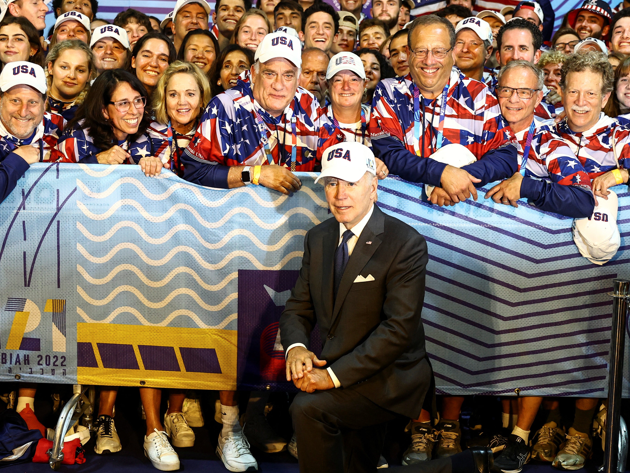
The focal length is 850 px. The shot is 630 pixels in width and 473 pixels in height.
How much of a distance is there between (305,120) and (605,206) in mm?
1739

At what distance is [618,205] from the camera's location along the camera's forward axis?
4433 millimetres

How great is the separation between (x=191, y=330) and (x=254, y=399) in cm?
93

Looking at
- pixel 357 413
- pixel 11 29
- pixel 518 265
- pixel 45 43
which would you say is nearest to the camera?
pixel 357 413

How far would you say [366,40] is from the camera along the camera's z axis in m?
7.35

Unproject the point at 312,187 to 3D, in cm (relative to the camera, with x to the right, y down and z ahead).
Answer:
(-1, -26, 449)

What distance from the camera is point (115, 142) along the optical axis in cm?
498

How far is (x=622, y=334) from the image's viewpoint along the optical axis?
4167mm

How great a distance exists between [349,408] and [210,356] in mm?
1157

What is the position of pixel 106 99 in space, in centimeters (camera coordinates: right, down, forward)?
(-120, -78, 490)

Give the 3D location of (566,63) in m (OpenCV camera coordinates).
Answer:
(1.47, -1.01, 4.95)

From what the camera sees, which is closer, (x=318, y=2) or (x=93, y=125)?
(x=93, y=125)

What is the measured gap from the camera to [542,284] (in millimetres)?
4492

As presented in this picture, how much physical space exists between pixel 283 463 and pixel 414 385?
4.11 feet

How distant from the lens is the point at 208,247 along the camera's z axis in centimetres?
452

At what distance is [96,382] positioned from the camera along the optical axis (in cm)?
469

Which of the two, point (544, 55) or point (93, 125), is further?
point (544, 55)

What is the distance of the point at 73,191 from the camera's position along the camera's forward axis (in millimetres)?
4533

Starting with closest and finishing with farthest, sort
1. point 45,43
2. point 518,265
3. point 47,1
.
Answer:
point 518,265 → point 45,43 → point 47,1

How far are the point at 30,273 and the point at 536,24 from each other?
13.4ft

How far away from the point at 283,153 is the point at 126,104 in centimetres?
94

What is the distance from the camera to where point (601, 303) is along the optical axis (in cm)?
451

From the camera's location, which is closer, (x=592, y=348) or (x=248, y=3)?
(x=592, y=348)
